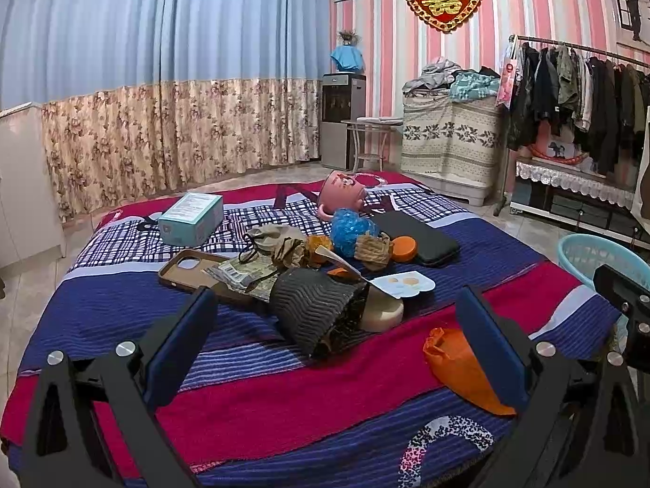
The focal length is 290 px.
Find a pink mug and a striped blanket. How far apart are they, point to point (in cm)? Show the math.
Pink mug: at (341, 191), depth ~ 50.2 cm
Striped blanket: at (278, 433), depth ~ 16.0 cm
Offset across the image ~ 19.8 cm
Depth offset = 50.2 - 16.0 = 34.2 cm
Total distance = sqrt(offset across the image**2 + depth offset**2) = sqrt(19.8**2 + 34.2**2) = 39.5 cm
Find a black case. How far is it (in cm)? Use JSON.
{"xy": [437, 248], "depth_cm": 39.6}
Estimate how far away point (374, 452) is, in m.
0.145
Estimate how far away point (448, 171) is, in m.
2.132
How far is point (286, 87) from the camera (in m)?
2.800
